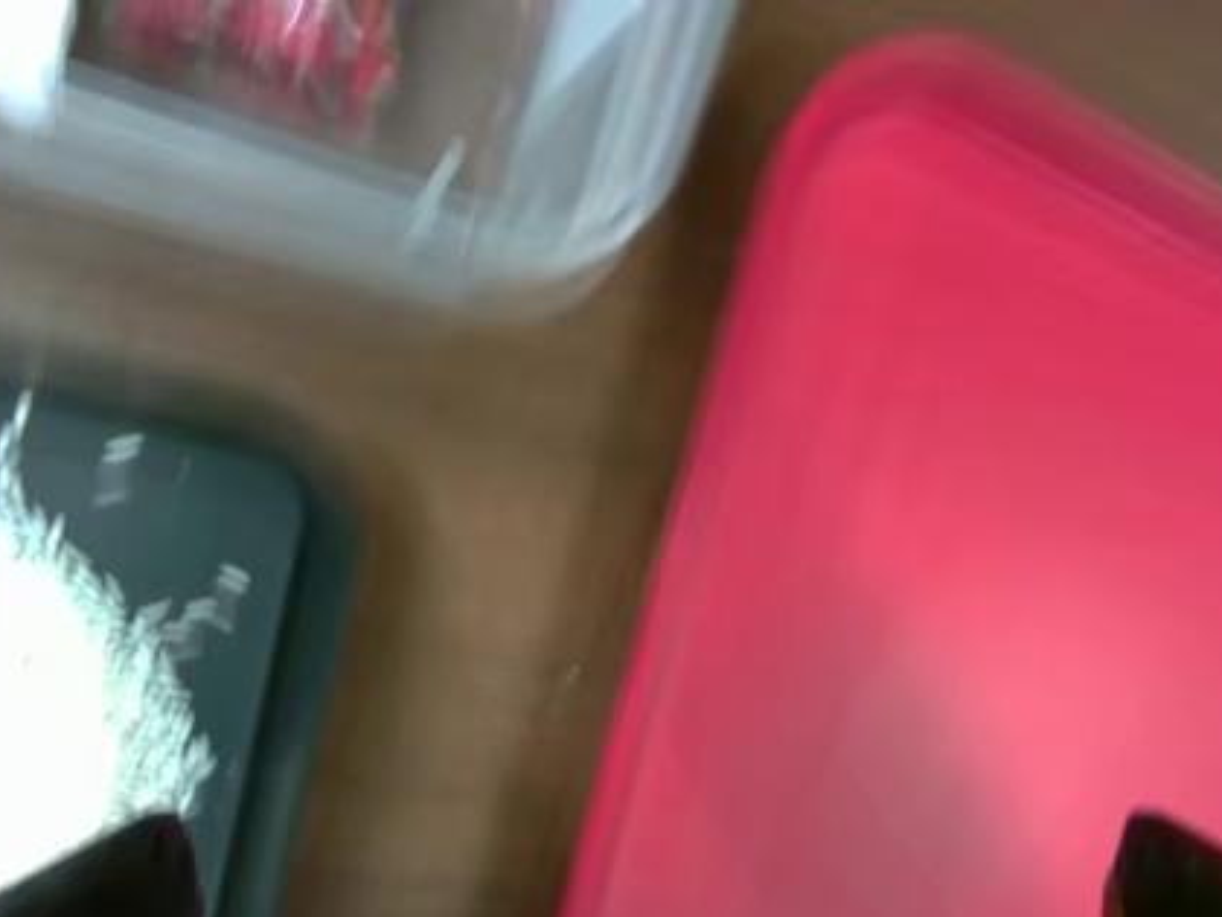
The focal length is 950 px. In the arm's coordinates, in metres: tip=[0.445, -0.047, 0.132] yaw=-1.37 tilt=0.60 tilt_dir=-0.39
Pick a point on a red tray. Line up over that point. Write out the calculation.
Red tray: at (1089, 496)
Going straight down, the gripper lands at: (452, 686)
Gap right in the picture ≈ 0.186 m
Gap up in the picture ≈ 0.050 m
Picture right, in the arm's axes = (cos(yaw), sin(yaw)) = (cos(-1.37), sin(-1.37)) = (0.199, -0.980)
Picture up, in the arm's axes = (-sin(yaw), cos(yaw)) = (0.980, 0.199)
Move = gap right × picture right + gap up × picture up = 0.186 × (0.199, -0.980) + 0.050 × (0.980, 0.199) = (0.086, -0.172) m
Target = tip + move = (0.445, -0.047) + (0.086, -0.172) = (0.531, -0.219) m
Distance to move = √(0.086² + (-0.172)²) = 0.192 m
Lined up already (within 0.02 m)? 0.192 ≥ 0.02, so no
